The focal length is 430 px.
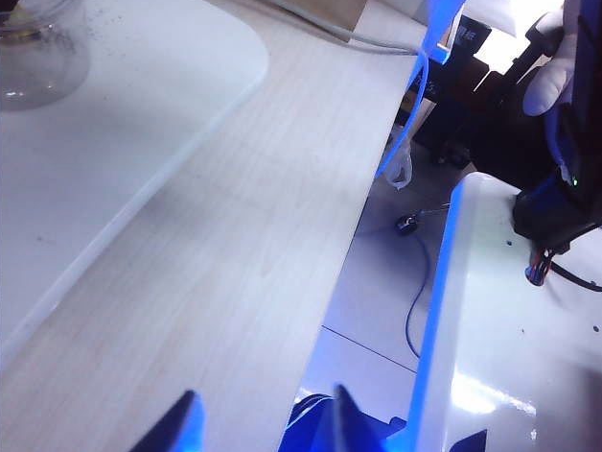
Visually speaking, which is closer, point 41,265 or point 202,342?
point 41,265

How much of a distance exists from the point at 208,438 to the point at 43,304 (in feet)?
0.40

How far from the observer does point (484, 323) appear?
367 millimetres

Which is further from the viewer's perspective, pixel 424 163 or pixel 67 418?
pixel 424 163

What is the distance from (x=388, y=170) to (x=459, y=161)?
38.2 cm

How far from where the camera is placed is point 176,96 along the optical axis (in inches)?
12.54

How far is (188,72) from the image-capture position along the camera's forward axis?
334 mm

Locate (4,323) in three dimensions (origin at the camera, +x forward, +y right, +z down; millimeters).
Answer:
(213, -143, 47)

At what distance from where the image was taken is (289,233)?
356mm

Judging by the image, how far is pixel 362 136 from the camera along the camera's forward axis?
1.447 feet

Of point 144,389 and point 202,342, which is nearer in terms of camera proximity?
point 144,389

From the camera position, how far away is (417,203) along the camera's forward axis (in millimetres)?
1468

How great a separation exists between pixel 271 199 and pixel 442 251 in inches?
7.06

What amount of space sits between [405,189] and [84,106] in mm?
1294

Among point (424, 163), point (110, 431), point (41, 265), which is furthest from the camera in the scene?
point (424, 163)

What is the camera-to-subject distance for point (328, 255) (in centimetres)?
35.7

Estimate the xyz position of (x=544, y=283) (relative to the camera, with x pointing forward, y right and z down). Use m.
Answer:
(0.409, 0.231, 0.054)

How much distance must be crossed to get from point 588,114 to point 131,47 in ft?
1.07

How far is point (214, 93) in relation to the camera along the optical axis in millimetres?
331

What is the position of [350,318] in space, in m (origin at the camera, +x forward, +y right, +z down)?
(1.181, 0.134, 0.251)

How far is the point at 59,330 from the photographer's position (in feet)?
0.89

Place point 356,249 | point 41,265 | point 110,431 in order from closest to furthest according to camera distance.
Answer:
point 41,265, point 110,431, point 356,249

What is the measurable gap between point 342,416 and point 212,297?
234 mm
